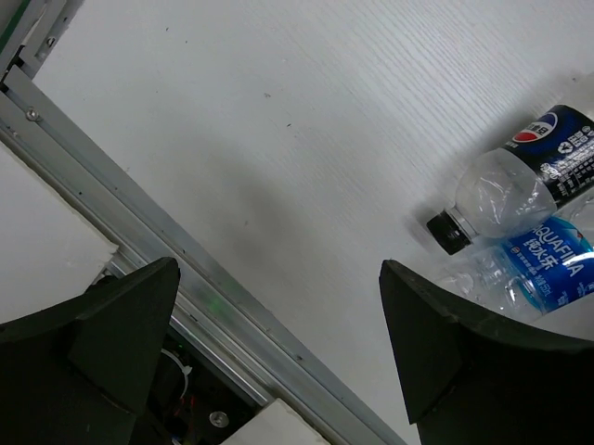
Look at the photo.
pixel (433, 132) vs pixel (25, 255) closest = pixel (433, 132)
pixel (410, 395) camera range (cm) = 11.2
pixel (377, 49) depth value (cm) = 26.4
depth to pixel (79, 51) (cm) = 29.5
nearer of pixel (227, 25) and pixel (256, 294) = pixel (227, 25)
